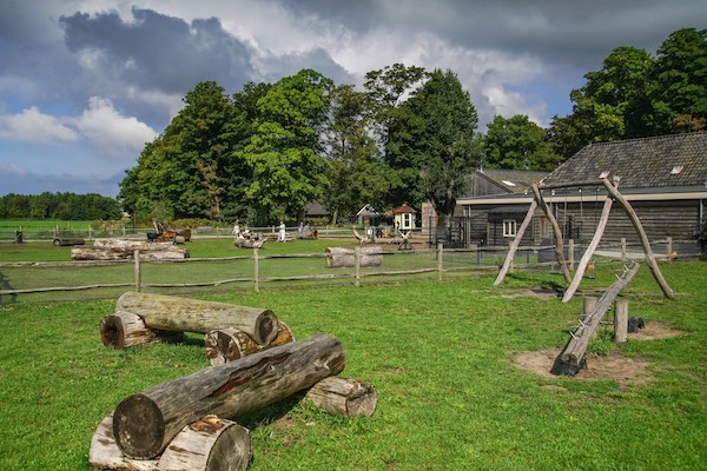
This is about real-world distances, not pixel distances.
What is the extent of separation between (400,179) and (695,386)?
49.0 meters

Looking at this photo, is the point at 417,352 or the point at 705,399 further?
the point at 417,352

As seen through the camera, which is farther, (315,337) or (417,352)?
(417,352)

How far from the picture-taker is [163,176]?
59156 millimetres

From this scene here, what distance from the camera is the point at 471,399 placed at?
21.4 ft

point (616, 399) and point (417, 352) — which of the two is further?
point (417, 352)

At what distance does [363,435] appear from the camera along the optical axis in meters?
5.52

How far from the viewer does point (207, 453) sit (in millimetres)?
4160

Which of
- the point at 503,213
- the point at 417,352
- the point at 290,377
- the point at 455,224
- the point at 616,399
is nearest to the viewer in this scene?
the point at 290,377

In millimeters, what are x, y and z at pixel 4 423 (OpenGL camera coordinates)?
(-3684, -1982, -5762)

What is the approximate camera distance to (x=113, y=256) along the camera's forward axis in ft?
86.0

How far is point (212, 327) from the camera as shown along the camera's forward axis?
759 centimetres

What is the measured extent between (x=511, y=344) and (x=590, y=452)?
4.19 meters

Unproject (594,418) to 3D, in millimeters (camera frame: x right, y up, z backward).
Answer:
(2631, -2000, -5965)

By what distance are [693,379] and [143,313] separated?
815cm

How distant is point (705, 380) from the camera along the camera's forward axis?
23.8ft

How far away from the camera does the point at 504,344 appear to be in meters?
9.27

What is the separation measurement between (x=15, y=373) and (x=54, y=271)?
14551mm

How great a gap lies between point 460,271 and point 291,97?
34403 mm

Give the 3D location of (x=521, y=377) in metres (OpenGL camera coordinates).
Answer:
(2.28, -1.93, -7.42)

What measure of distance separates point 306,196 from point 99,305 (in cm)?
4016

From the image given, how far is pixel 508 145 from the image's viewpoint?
65.0 metres

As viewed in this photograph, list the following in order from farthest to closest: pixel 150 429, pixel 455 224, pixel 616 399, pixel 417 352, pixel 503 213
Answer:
pixel 455 224
pixel 503 213
pixel 417 352
pixel 616 399
pixel 150 429
